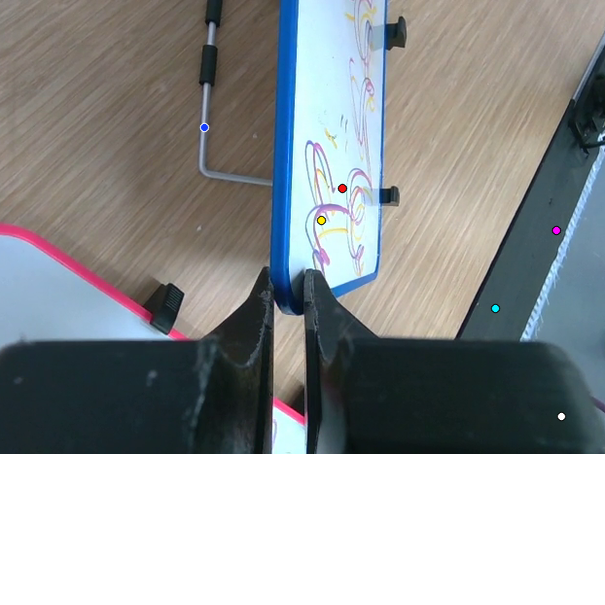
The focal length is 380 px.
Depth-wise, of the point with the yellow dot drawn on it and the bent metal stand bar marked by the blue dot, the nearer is the point with the yellow dot drawn on it.
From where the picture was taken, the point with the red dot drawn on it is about nineteen centimetres away.
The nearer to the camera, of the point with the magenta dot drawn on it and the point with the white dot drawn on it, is the point with the white dot drawn on it.
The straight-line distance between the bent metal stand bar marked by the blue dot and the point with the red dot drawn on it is thirteen centimetres.
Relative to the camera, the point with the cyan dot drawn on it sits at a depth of forty-six centimetres.
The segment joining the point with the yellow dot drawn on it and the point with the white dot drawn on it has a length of thirteen centimetres.
